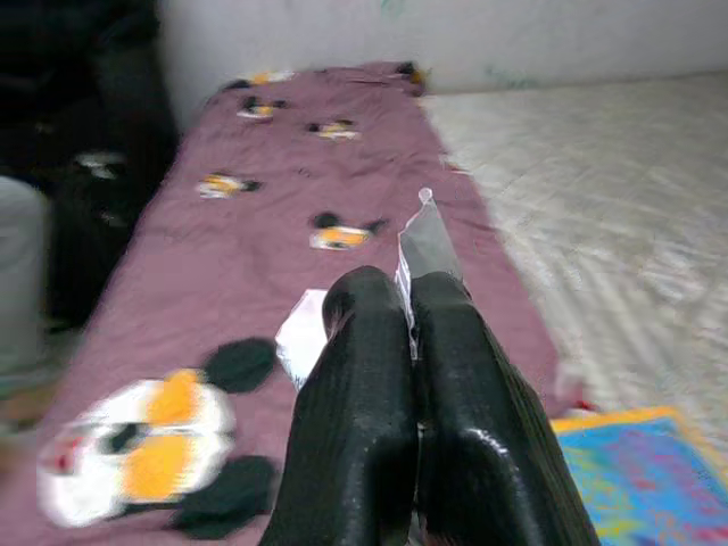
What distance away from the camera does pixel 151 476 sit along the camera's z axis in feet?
1.408

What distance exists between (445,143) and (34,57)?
0.855m

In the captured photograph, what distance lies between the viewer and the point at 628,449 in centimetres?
43.2

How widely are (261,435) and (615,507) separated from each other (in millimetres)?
322

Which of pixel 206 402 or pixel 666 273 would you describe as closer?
pixel 206 402

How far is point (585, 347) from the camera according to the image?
555 millimetres

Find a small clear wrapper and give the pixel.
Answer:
(431,243)

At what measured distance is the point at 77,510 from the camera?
0.406 meters

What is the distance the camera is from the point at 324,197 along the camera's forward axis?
850 mm

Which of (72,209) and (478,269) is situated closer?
(478,269)

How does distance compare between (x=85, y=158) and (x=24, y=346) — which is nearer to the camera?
(x=24, y=346)

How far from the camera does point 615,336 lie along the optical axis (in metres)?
0.568

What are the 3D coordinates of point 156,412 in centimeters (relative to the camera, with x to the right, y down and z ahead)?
(-21.7, 15.2, 48.8)

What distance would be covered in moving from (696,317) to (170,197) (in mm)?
872

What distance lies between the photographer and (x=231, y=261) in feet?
2.324

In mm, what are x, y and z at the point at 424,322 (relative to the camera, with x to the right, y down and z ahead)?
(10, 9, 73)

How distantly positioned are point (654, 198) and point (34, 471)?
96.9 cm

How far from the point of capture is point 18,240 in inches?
32.74
